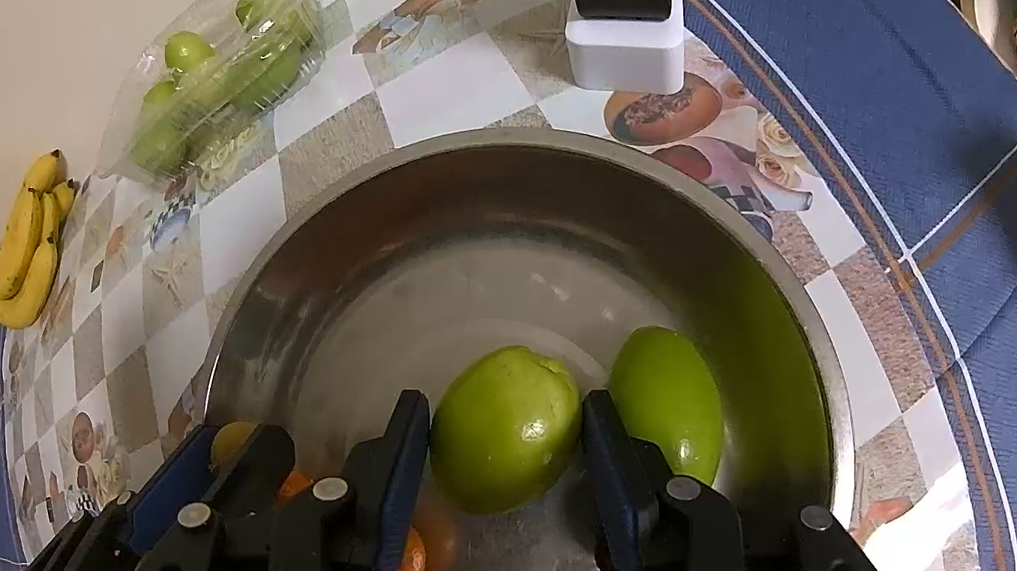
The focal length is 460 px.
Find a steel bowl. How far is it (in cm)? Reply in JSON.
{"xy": [454, 248], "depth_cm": 17.9}
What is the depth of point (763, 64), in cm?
16.8
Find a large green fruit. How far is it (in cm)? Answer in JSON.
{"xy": [508, 417], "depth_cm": 10.8}
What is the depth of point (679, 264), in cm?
14.3
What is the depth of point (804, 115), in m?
0.156
